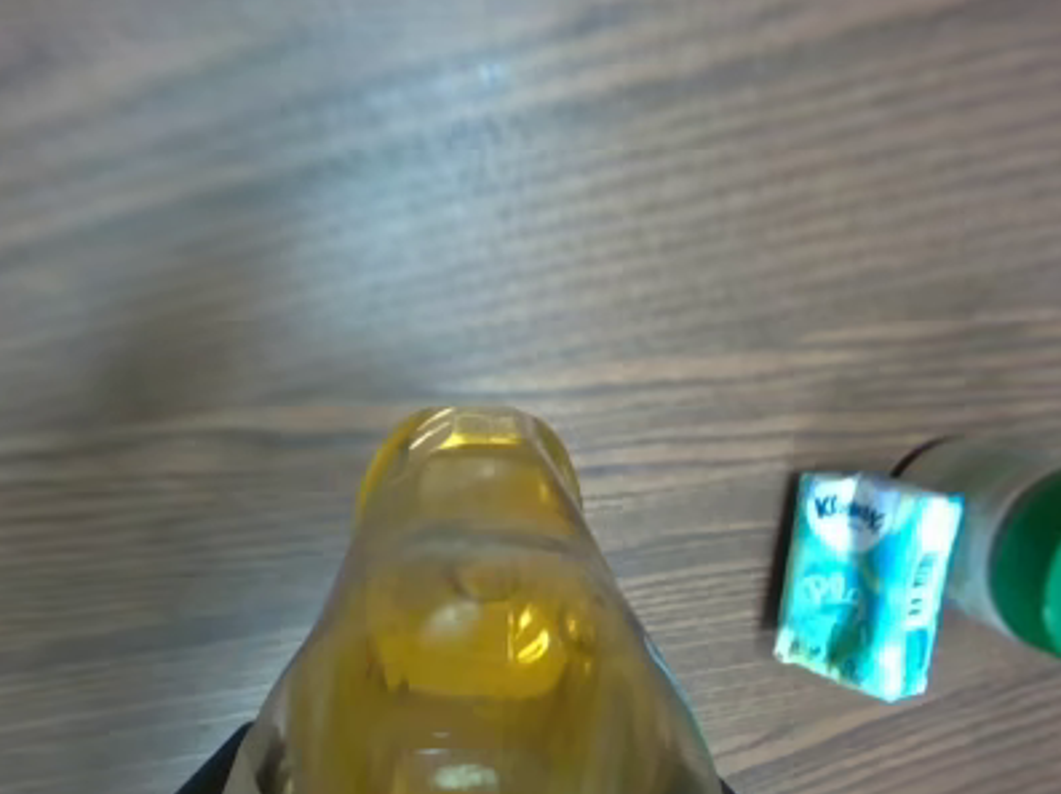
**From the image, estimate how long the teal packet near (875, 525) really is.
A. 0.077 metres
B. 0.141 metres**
A

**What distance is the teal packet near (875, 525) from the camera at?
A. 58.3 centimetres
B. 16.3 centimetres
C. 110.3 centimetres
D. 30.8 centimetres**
D

